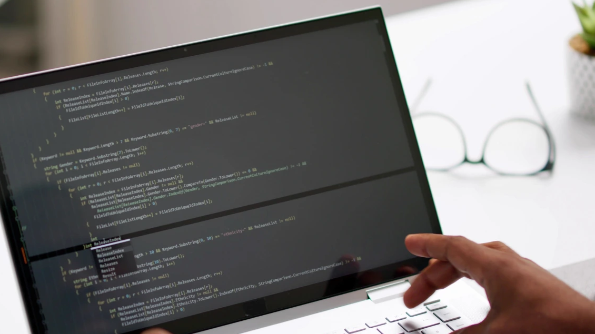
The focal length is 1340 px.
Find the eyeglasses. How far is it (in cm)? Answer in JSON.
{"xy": [496, 148], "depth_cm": 135.2}
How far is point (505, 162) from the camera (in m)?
1.326
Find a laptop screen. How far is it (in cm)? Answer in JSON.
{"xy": [205, 183], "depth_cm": 101.8}
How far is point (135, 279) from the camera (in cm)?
98.7
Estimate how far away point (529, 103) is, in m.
1.440
